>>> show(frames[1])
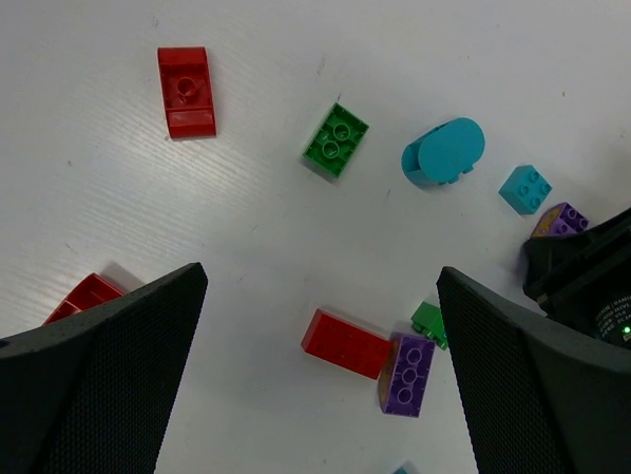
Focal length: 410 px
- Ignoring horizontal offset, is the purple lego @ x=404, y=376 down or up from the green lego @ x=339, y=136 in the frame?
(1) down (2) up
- (1) down
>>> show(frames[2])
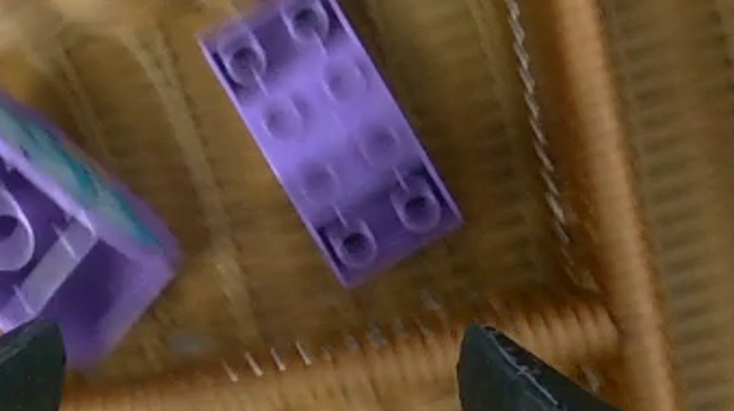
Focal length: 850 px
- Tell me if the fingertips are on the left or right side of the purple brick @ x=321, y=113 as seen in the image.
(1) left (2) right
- (1) left
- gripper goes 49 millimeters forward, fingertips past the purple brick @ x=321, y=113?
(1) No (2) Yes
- (1) No
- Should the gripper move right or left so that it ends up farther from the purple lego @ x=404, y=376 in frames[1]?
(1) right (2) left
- (2) left
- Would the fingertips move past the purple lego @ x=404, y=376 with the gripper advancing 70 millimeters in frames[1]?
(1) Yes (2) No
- (1) Yes
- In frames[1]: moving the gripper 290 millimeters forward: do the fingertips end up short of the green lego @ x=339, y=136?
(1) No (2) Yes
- (1) No
